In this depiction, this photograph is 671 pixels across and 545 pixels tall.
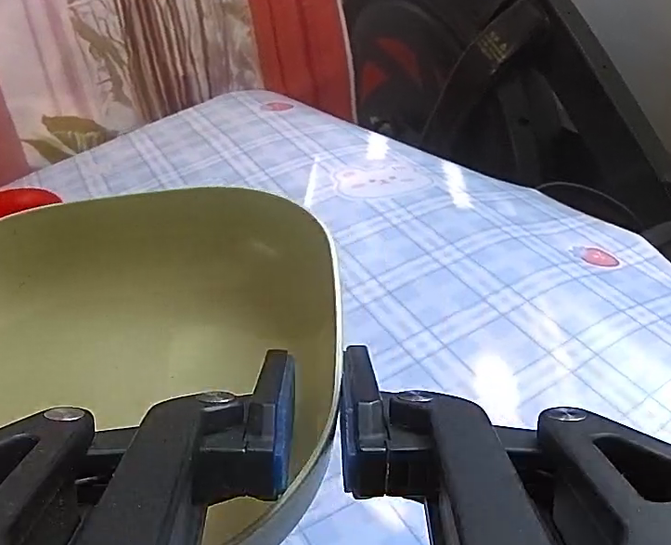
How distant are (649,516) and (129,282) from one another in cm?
16.2

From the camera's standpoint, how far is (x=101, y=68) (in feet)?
2.37

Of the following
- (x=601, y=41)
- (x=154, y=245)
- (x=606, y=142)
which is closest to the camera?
(x=154, y=245)

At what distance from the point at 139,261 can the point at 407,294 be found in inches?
7.99

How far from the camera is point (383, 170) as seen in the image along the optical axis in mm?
495

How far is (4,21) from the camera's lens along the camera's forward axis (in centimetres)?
64.0

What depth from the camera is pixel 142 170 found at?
1.778 feet

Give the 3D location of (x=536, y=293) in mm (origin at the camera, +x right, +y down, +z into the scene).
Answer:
(108, 13, 362)

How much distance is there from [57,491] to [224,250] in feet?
0.40

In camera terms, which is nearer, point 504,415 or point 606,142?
point 504,415

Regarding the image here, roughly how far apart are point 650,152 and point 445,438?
2.072 ft

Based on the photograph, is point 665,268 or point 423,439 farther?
point 665,268

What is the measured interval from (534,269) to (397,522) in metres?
0.17

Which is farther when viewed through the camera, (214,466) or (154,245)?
(154,245)

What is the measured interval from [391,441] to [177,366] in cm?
10.1

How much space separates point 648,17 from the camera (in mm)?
868

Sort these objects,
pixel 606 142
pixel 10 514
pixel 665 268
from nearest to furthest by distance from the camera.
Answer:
1. pixel 10 514
2. pixel 665 268
3. pixel 606 142

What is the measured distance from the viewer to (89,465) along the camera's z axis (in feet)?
0.28

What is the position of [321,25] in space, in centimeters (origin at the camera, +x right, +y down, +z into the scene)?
(-1.6, -29.3, 79.1)

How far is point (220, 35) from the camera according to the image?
756 millimetres

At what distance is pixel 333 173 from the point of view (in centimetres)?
49.4

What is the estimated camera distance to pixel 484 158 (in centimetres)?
83.1

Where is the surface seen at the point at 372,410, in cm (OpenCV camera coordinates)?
(0.5, 2.0, 10.0)
